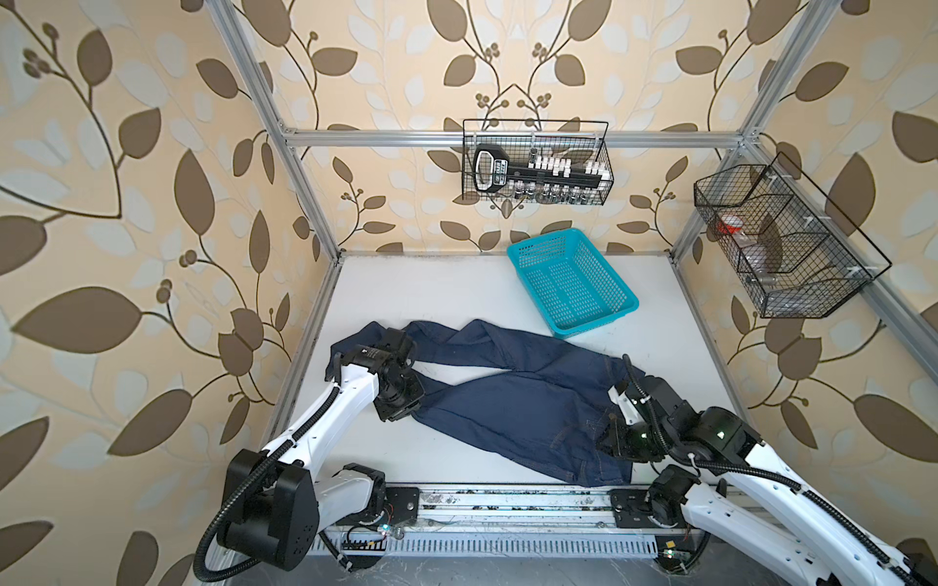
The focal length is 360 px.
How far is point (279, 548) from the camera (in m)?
0.40
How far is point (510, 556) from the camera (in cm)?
70.8
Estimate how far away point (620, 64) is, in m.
0.81
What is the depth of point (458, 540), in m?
0.72
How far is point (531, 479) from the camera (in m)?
0.80
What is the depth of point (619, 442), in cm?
63.5
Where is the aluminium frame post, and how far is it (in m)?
(225, 13), 0.724 m
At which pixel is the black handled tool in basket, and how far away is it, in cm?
(491, 163), 84.0 cm
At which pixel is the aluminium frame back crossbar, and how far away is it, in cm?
(291, 140), 93.1 cm
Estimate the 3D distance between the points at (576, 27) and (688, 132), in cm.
40.3
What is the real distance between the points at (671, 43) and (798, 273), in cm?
56.0
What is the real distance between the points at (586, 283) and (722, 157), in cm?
50.1
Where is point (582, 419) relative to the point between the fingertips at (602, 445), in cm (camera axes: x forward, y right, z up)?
6.0, -2.5, 3.1
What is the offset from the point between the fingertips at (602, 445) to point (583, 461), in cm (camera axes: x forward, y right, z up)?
5.2, -2.4, -5.8
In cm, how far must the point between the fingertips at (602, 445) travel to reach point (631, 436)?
11.5
